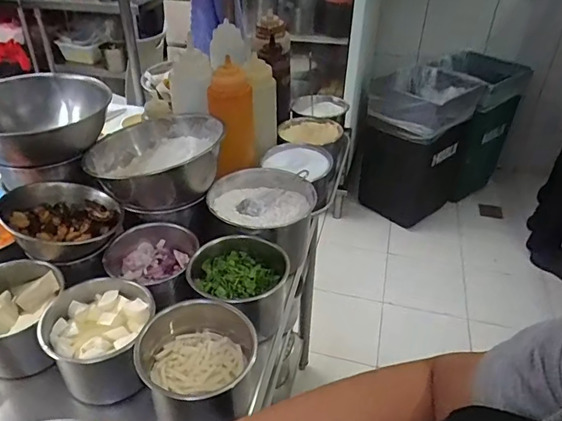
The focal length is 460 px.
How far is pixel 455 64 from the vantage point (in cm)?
187.8

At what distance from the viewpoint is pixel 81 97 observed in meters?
0.69

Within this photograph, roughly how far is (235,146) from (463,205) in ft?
6.13

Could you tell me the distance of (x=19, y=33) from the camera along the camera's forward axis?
6.773 feet

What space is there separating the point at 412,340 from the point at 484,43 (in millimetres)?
1433

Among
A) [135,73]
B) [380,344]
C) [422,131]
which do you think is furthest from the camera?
[422,131]

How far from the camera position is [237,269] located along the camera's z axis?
580mm

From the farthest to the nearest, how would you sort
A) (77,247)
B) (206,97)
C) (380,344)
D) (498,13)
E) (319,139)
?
(498,13) > (380,344) > (319,139) > (206,97) > (77,247)

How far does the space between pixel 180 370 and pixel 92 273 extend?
201 millimetres

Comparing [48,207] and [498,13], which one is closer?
[48,207]

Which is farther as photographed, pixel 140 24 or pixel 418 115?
pixel 140 24

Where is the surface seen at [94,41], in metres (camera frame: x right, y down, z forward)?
(-0.879, -0.801, 2.122)

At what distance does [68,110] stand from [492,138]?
7.070 feet

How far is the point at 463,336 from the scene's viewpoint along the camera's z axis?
169.6 centimetres

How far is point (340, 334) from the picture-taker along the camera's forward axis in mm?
1615

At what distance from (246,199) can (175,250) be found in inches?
5.14

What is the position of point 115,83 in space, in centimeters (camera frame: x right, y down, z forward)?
(-76.1, -58.8, 208.1)

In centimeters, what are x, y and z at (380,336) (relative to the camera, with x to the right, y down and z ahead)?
(34.7, 44.1, 165.5)

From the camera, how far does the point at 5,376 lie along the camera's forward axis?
1.702 feet

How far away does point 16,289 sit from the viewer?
559 mm

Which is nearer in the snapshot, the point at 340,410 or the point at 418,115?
the point at 340,410

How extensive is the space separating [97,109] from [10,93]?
5.05 inches

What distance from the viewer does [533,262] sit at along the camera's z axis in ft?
6.98
